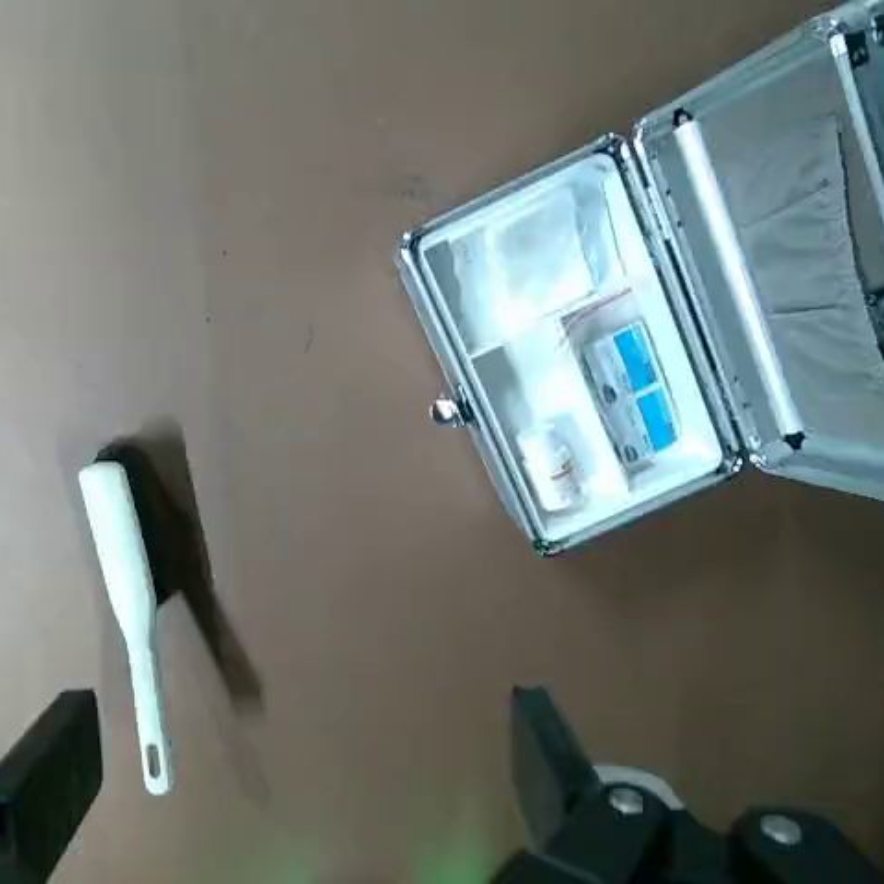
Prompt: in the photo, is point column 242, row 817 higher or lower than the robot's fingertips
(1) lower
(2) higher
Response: 1

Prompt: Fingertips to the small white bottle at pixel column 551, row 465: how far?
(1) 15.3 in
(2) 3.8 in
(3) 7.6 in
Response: 1

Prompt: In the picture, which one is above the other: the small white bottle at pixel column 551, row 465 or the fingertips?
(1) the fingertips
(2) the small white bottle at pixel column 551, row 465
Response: 2

